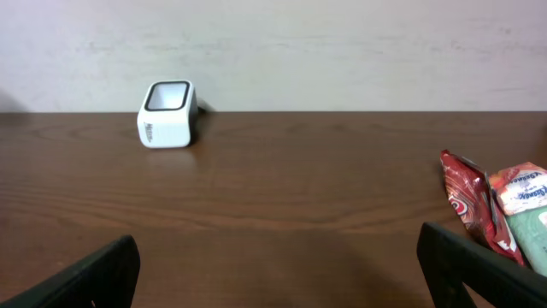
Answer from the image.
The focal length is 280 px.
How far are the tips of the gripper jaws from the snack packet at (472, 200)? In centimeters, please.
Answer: 33.8
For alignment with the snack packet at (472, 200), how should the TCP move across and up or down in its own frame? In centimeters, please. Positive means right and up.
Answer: 24.0, -11.8
